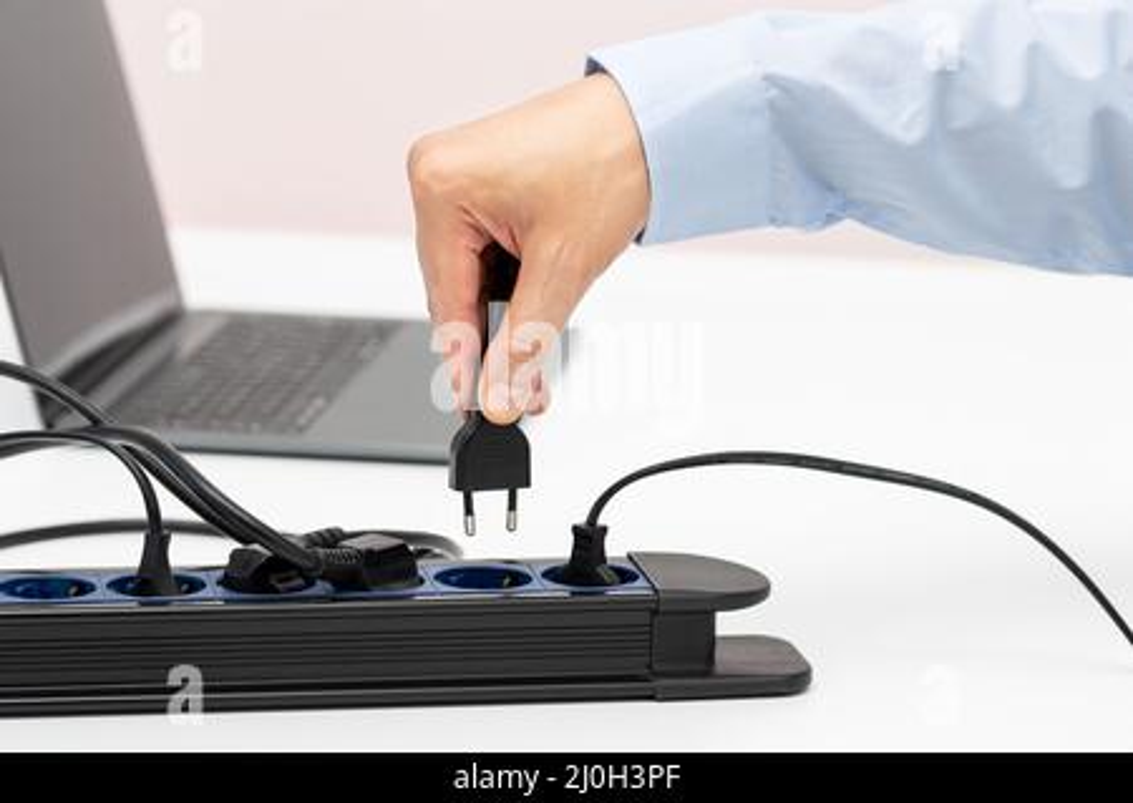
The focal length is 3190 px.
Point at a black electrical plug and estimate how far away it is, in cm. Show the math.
Location: (477, 431)
Edge pixels: (472, 534), (497, 245)
Span in the image = √((497 - 472)² + (534 - 245)²) = 290 px
Real span ≈ 12.6 cm
Distance = focal length · real span / span in the image = 3190 · 12.6 / 290 = 138.6 cm
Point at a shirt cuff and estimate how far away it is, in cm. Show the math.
Location: (698, 127)
Edge pixels: (683, 31), (718, 232)
Span in the image = √((718 - 683)² + (232 - 31)²) = 204 px
Real span ≈ 9.3 cm
Distance = focal length · real span / span in the image = 3190 · 9.3 / 204 = 145.4 cm
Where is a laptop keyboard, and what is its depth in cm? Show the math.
Location: (258, 376)
Edge pixels: (114, 416), (386, 338)
Span in the image = √((386 - 114)² + (416 - 338)²) = 283 px
Real span ≈ 16.1 cm
Distance = focal length · real span / span in the image = 3190 · 16.1 / 283 = 181.5 cm
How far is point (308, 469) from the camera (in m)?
1.674
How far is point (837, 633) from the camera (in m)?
1.417
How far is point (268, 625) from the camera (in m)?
1.300
